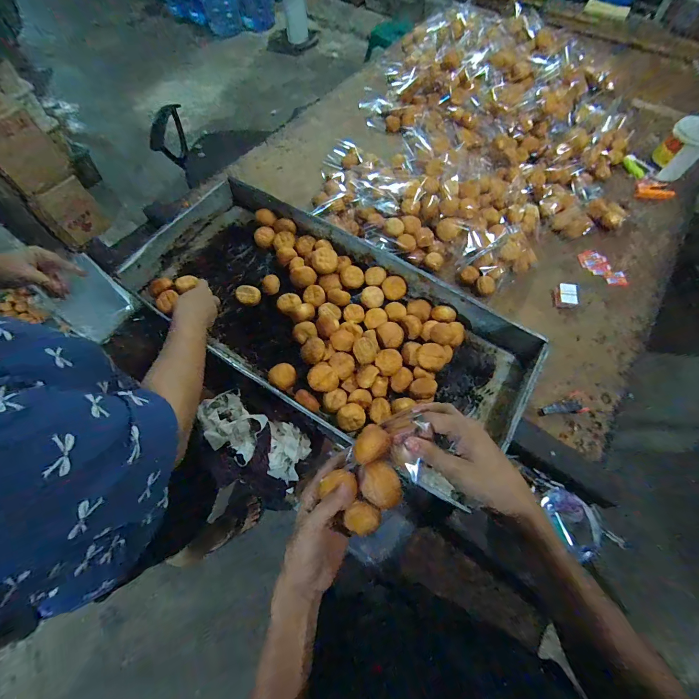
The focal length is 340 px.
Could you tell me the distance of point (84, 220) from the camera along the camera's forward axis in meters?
1.711

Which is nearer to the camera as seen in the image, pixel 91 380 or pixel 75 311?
pixel 91 380

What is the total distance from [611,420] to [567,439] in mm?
117

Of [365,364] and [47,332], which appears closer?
[47,332]

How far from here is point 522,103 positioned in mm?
993

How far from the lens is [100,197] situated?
5.979 feet

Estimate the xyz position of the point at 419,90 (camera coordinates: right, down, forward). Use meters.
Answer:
(0.230, -0.853, 1.124)

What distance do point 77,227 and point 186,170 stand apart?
0.650 meters

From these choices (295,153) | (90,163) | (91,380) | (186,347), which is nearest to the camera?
(91,380)

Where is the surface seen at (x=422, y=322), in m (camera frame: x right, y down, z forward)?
(0.154, -0.056, 0.719)

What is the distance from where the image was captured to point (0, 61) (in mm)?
1530

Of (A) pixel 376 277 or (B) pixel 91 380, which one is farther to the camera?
(A) pixel 376 277

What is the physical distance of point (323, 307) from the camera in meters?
0.717

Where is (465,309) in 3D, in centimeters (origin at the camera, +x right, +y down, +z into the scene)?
(24.1, -8.4, 71.1)

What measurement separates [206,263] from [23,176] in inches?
52.13

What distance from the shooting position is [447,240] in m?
0.850

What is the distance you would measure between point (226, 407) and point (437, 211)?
68.6 centimetres

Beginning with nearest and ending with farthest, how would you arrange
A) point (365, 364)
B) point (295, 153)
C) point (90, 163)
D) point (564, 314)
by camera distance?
point (365, 364), point (564, 314), point (295, 153), point (90, 163)

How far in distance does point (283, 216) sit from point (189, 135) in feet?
6.376

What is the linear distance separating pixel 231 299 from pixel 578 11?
1.901 m

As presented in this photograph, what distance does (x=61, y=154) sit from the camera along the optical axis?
5.125 ft

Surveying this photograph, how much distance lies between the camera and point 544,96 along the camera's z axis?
97.8 centimetres

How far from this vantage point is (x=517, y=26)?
1233mm
